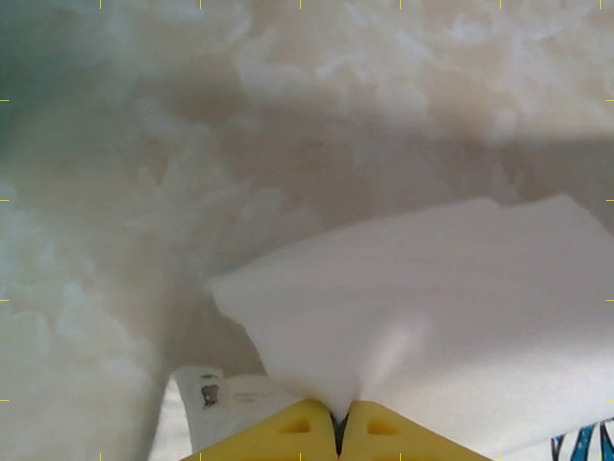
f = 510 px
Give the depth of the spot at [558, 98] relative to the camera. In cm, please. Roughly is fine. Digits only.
27
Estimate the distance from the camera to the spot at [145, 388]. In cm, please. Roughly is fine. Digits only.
22
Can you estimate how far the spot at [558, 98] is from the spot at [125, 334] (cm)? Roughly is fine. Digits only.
25
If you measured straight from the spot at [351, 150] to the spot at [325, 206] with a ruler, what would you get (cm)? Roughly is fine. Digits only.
3
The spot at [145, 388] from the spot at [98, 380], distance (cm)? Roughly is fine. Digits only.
2
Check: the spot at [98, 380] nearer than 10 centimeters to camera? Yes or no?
no
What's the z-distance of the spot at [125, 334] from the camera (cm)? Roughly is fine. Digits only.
22
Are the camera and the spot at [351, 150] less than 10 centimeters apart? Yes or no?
no
